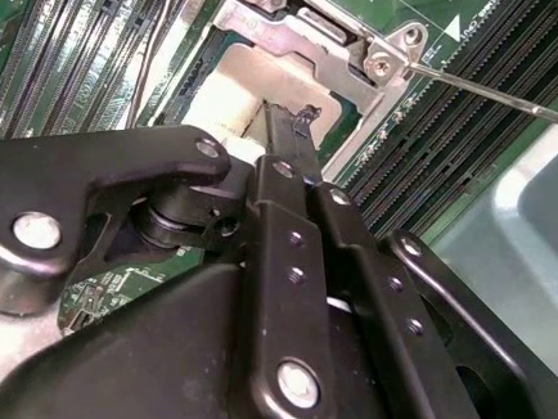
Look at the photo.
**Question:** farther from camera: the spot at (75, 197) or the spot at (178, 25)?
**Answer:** The spot at (178, 25).

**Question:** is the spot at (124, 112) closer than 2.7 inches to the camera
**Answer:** No.

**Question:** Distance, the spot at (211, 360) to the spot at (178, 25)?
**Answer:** 4.4 inches.

